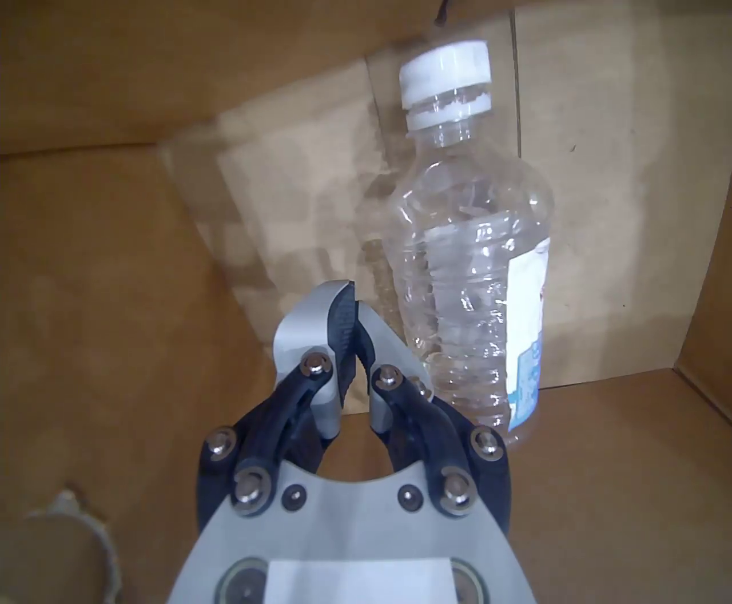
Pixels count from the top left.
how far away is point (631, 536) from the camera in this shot 0.11 metres
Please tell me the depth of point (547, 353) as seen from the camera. 0.18 metres
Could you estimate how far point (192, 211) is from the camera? 0.16 metres
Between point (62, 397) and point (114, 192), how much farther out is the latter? 0.03 metres
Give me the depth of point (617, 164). 0.12 metres
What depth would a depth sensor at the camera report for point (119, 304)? 0.11 metres
